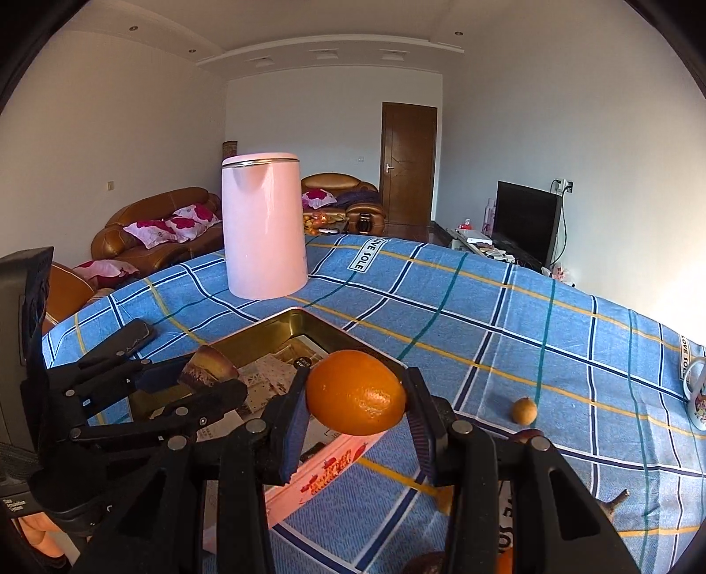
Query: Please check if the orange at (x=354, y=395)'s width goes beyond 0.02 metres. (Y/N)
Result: Y
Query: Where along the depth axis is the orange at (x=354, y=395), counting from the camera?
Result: around 0.094 metres
